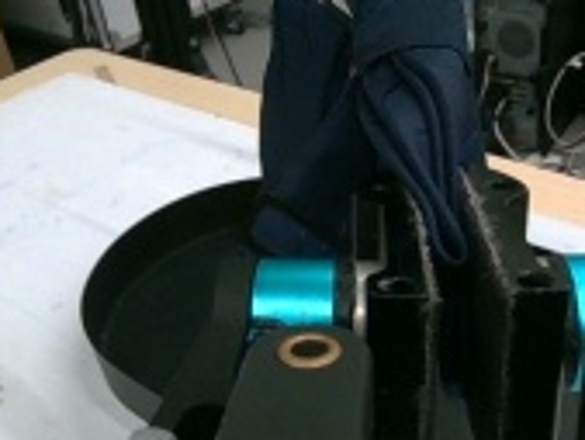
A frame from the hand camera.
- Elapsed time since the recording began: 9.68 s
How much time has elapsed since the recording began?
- 9.68 seconds have elapsed since the recording began.
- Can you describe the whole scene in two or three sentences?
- A black robot gripper with shiny turquoise cylindrical parts has dark navy fabric between its jaws. Behind it, a round black open container sits on a white surface with a light wooden edge. Some equipment and cables are visible in the background.
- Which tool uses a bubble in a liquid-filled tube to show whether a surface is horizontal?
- A spirit level uses a bubble to show whether a surface is horizontal.
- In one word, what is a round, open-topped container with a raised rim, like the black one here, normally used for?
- Holding
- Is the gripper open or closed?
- Partly closed, with fabric between the jaws
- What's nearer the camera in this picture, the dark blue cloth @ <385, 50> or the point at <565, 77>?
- Comparing how far the dark blue cloth @ <385, 50> and the point at <565, 77> are from the camera, the nearer is the dark blue cloth @ <385, 50>.
